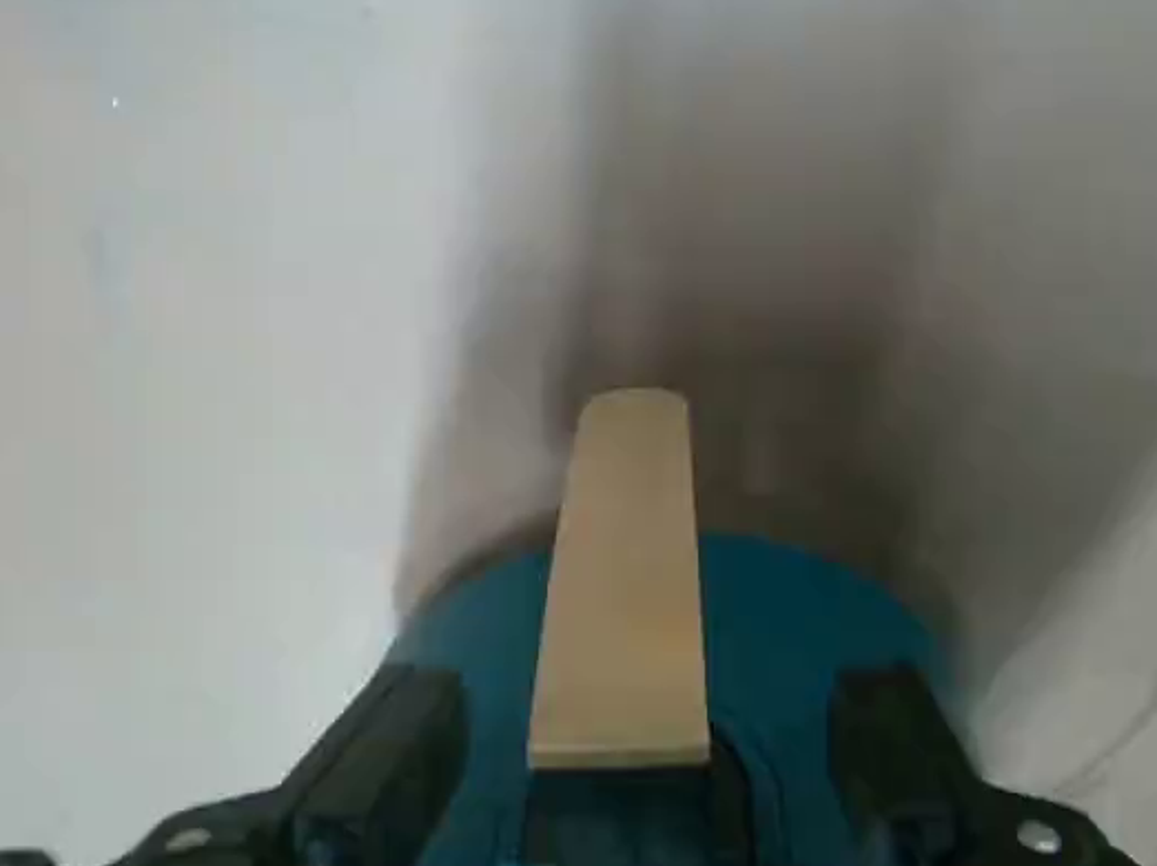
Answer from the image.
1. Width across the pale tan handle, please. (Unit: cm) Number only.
3.3
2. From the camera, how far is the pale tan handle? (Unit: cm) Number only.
17.1
